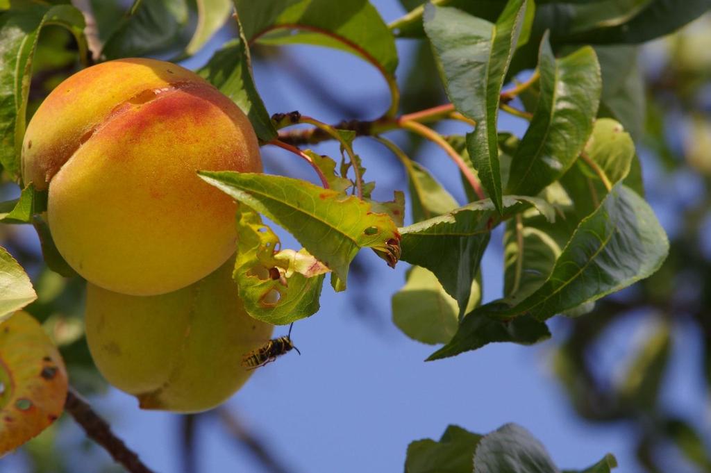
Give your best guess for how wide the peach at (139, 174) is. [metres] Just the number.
0.061
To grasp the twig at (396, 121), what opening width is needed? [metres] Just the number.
0.004
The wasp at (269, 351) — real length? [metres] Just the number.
0.015
